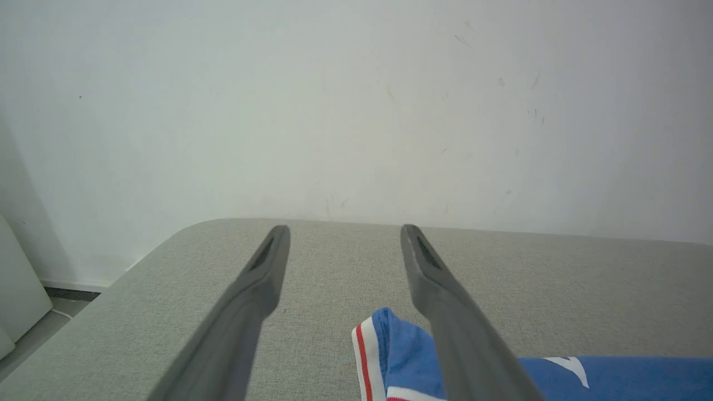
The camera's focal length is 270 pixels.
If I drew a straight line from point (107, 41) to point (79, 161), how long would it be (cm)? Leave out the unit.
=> 30.0
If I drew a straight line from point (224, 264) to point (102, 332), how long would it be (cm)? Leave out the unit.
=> 14.2
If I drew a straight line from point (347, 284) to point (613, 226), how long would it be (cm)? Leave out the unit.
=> 67.2
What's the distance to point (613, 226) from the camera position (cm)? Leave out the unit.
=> 62.0
